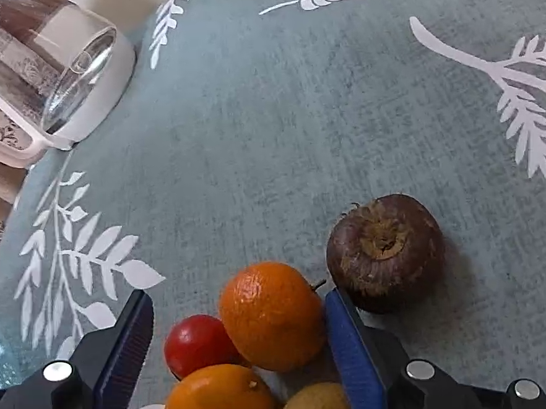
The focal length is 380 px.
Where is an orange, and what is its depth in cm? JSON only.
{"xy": [270, 309], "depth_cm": 11.8}
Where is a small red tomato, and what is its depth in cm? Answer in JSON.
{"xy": [197, 342], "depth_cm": 14.4}
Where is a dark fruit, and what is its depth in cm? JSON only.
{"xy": [387, 247], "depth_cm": 11.3}
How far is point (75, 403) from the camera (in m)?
0.066
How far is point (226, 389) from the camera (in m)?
0.118
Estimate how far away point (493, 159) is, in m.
0.118
